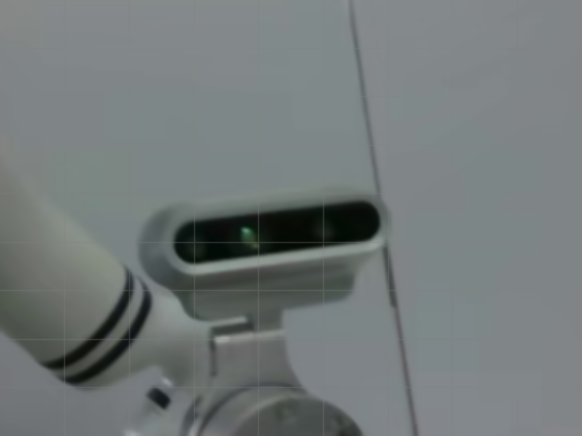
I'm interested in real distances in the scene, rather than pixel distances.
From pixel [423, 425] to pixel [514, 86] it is 262 millimetres.
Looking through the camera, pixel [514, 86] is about 881 millimetres away.
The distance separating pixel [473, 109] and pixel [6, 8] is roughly 351 millimetres.
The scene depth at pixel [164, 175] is 865 millimetres.
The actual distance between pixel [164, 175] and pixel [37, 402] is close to 188 millimetres.
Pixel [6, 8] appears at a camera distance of 854 millimetres.
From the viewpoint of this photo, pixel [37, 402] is 865 millimetres away.
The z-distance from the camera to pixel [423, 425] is 880 millimetres.
